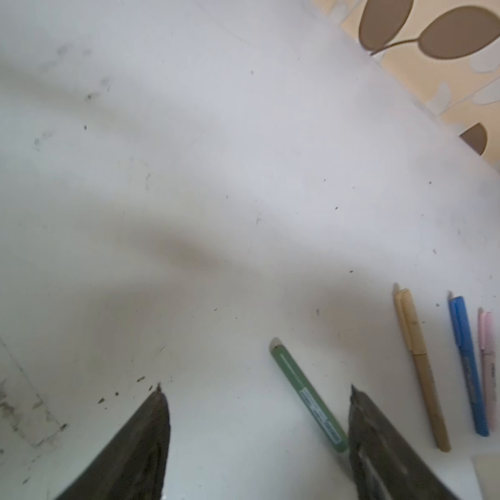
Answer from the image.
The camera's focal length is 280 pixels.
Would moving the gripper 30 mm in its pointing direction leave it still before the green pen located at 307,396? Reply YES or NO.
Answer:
YES
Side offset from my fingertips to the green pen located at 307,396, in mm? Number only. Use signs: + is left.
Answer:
-34
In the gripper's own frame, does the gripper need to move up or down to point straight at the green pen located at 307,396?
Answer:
down
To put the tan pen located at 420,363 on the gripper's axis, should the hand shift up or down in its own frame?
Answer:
down
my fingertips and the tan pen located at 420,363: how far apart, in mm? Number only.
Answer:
234
